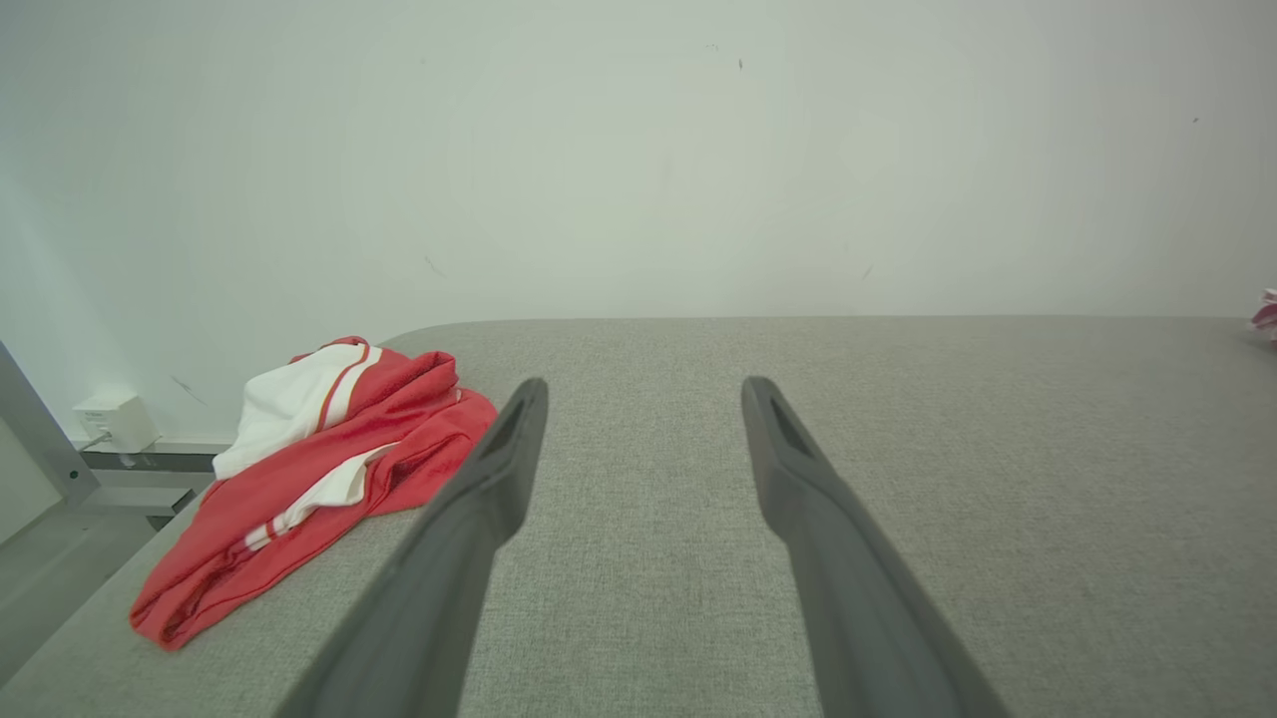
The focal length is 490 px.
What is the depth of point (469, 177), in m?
0.59
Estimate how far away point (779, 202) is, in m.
0.60
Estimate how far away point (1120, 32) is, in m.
0.51
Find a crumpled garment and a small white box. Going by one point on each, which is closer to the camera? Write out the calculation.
Crumpled garment: at (319, 469), depth ≈ 26.9 cm
Small white box: at (115, 419), depth ≈ 72.4 cm
Depths: 26.9 < 72.4
Closer to the camera: crumpled garment
